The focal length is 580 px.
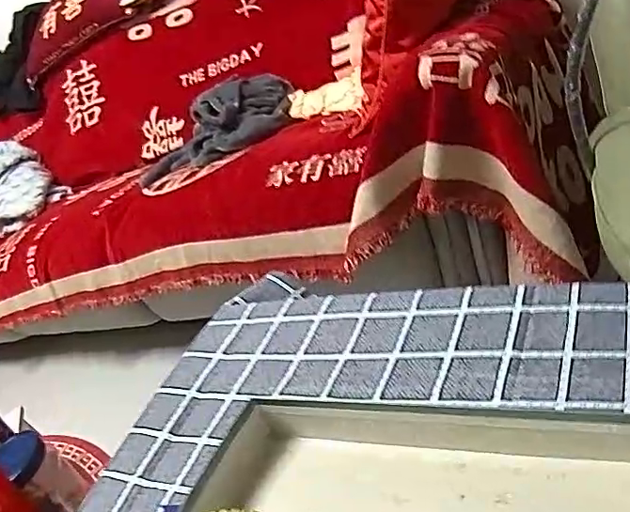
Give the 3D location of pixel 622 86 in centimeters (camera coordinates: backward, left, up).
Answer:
(-86.3, -49.8, 31.8)

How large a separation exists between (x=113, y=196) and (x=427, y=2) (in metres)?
0.963

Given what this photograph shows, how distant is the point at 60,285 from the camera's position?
151.0 centimetres

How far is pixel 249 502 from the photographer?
0.318 meters

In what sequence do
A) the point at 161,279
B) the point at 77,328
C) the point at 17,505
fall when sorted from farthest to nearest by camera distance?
1. the point at 77,328
2. the point at 161,279
3. the point at 17,505

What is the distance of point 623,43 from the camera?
2.918ft

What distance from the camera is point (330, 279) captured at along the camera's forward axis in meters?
1.094

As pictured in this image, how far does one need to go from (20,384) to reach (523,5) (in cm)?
196.8

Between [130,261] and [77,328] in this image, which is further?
[77,328]

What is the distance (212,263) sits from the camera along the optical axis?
1221 mm

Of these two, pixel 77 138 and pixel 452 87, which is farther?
pixel 77 138

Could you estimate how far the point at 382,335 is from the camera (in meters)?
0.410

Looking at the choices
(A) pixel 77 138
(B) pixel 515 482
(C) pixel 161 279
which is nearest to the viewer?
(B) pixel 515 482

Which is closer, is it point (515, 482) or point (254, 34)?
point (515, 482)

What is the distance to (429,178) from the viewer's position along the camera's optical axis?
859 mm

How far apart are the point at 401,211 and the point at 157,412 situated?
0.590 meters

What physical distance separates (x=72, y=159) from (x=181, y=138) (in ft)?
1.963

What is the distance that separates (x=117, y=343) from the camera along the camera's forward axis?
181.5 centimetres

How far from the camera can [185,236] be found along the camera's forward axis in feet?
4.078

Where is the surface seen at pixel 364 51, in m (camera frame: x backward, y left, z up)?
(-1.087, -0.084, 0.407)

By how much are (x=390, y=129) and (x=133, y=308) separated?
937mm

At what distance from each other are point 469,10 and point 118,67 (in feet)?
3.927

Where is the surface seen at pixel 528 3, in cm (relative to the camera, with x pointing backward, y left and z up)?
(-122.2, -46.8, 62.9)
